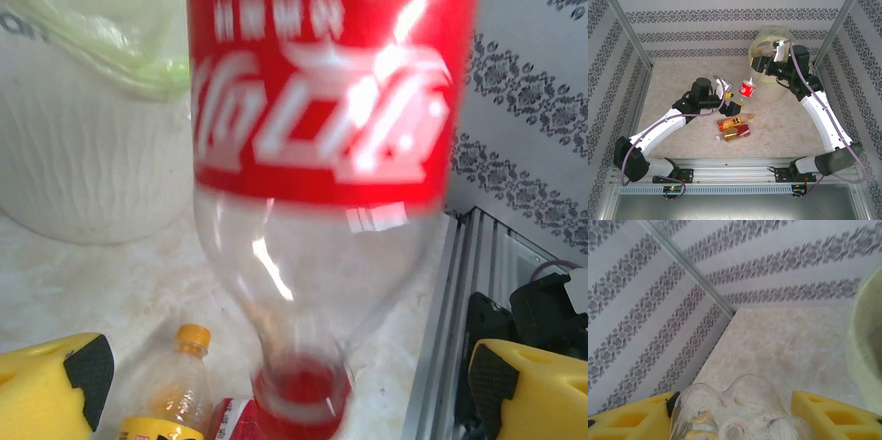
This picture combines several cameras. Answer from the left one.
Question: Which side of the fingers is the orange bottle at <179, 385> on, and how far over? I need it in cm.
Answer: 8.6 centimeters to the left.

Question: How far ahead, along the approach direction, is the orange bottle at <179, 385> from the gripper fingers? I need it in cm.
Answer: ~12.7 centimeters.

